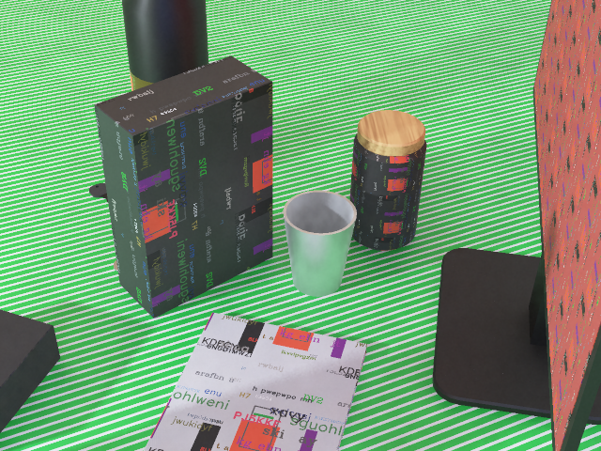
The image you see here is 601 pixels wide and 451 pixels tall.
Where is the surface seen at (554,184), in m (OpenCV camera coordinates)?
(0.220, -0.035, 0.768)

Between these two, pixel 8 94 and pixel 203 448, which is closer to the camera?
pixel 203 448

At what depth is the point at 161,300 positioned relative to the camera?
88.8 centimetres

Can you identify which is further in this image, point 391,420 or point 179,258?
point 179,258

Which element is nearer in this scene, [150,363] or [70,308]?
[150,363]

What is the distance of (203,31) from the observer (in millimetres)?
949

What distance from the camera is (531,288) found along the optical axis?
0.925 meters

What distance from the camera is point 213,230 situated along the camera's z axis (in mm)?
887

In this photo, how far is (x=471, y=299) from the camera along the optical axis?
0.911 m

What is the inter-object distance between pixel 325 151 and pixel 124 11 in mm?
326

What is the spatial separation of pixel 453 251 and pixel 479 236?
0.054 m

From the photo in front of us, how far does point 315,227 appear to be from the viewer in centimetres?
93.7

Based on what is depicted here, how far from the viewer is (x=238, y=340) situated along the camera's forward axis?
859 millimetres

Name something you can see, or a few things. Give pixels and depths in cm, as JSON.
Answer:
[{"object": "cup", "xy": [318, 250], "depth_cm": 87.4}]

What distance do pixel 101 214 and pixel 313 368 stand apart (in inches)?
13.49

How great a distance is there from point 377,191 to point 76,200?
1.195 ft

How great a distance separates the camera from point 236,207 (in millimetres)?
891

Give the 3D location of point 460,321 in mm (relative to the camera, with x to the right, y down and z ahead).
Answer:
(160, 96, 885)
